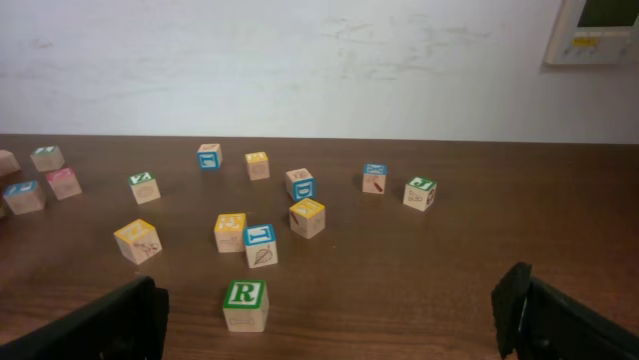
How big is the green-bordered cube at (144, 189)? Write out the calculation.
Real size ≈ 3.8 cm
Endpoints: (139, 173), (148, 200)
Size in pixels = √((148 - 139)² + (200 - 173)²) = 28 px
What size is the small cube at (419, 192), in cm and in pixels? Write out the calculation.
Real size ≈ 4.0 cm
Endpoints: (416, 208), (422, 178)
Size in pixels = √((422 - 416)² + (208 - 178)²) = 31 px
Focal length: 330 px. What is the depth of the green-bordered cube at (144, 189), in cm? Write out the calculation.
Distance = focal length × real size / size in pixels = 330 × 3.8 / 28 = 44.8 cm
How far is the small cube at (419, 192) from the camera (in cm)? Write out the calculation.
Distance = focal length × real size / size in pixels = 330 × 4.0 / 31 = 42.6 cm
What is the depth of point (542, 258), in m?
0.34
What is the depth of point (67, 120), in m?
0.65
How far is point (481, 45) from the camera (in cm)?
52.5
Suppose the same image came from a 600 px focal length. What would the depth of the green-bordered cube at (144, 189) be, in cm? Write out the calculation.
Distance = focal length × real size / size in pixels = 600 × 3.8 / 28 = 81.4 cm
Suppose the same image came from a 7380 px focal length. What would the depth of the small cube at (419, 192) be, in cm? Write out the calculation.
Distance = focal length × real size / size in pixels = 7380 × 4.0 / 31 = 952.3 cm
